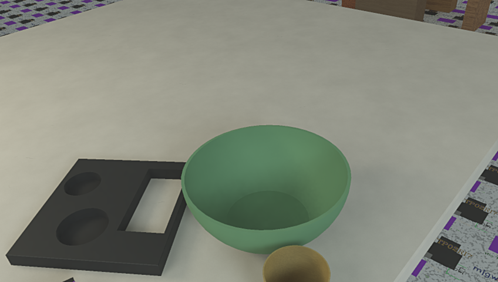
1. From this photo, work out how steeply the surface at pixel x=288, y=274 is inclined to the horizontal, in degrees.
82°
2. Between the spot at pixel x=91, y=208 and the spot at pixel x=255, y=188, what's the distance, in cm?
18 cm
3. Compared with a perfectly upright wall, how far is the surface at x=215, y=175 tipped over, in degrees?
30°
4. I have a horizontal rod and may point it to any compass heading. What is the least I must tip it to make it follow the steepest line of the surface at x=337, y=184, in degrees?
67°
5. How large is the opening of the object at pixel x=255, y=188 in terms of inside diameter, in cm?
15 cm
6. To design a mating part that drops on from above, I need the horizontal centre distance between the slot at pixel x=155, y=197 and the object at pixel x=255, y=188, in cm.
12 cm
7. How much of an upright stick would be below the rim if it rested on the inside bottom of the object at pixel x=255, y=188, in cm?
6 cm
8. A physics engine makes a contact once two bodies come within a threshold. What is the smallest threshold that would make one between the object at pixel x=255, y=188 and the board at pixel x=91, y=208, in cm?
3 cm
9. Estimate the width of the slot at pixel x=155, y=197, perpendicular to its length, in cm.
5 cm
